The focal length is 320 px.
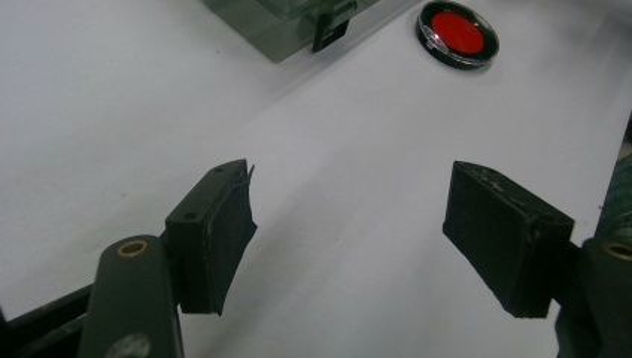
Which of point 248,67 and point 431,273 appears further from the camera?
point 248,67

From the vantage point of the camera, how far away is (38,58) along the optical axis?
0.15 metres

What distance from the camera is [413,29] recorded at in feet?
0.75

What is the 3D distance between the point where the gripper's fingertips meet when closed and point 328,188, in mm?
47

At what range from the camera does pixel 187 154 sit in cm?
14.9

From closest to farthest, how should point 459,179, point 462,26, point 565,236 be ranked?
point 565,236, point 459,179, point 462,26

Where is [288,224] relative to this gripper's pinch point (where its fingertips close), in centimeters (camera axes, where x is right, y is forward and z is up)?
(-2.2, 3.4, -1.8)

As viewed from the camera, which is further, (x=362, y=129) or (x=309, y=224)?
(x=362, y=129)

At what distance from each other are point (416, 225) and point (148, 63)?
160mm

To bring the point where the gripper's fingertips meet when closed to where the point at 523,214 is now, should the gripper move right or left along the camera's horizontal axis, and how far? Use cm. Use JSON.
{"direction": "right", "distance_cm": 3.5}

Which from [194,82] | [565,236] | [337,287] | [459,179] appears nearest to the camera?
[565,236]

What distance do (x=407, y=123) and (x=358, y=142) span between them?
0.118ft

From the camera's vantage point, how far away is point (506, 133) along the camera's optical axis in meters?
0.20

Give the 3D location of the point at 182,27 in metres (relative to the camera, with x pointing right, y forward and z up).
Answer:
(-0.075, 0.182, 0.086)

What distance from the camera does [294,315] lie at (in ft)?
0.42

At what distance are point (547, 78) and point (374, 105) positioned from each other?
15.1 cm

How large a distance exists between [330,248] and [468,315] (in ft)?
0.23

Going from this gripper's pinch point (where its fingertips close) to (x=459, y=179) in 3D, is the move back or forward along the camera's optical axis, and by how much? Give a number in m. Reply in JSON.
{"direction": "back", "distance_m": 0.020}

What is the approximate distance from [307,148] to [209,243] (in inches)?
3.99

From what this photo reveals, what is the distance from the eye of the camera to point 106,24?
0.17 meters

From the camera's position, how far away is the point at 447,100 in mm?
205

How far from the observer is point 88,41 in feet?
0.54

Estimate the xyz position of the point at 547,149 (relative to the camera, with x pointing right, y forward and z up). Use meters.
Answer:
(0.149, 0.206, 0.019)

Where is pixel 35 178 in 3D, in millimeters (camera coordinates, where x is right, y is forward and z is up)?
(-114, 130, 0)

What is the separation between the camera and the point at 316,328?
12.9 centimetres

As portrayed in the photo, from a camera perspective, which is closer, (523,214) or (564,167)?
(523,214)

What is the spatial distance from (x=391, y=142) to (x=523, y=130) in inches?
3.89
